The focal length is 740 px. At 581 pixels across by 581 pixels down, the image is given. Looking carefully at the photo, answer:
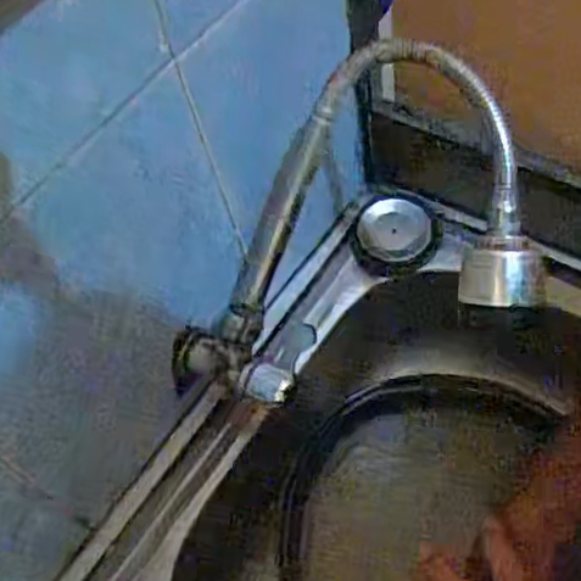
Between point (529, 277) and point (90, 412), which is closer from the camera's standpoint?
point (529, 277)

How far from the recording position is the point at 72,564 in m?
0.52

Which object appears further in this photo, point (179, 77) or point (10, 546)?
point (10, 546)

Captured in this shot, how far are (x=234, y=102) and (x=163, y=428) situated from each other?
240 millimetres

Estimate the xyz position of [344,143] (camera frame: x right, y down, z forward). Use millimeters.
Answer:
(46, -123, 617)

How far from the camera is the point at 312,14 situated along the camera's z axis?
0.53 metres

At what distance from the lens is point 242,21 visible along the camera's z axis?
51.6 cm

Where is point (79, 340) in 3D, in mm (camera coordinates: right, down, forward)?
(-119, 28, 444)

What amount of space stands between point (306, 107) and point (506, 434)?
0.30m

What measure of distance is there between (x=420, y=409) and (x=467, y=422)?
0.04 m

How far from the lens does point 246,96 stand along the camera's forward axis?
559 mm

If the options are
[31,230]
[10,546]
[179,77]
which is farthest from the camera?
[10,546]

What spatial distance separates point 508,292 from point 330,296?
0.24m

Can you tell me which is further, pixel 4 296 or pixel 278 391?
pixel 278 391

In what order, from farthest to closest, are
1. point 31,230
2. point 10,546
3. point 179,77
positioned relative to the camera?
point 10,546, point 179,77, point 31,230

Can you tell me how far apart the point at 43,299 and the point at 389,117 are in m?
0.32

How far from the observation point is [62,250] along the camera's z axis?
15.62 inches

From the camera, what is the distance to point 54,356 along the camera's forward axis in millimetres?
431

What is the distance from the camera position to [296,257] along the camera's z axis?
63.3cm

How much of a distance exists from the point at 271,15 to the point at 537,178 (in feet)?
0.73

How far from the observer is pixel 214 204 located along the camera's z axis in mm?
500

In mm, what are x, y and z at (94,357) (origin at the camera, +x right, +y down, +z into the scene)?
(-115, 40, 464)

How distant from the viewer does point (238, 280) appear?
21.47 inches
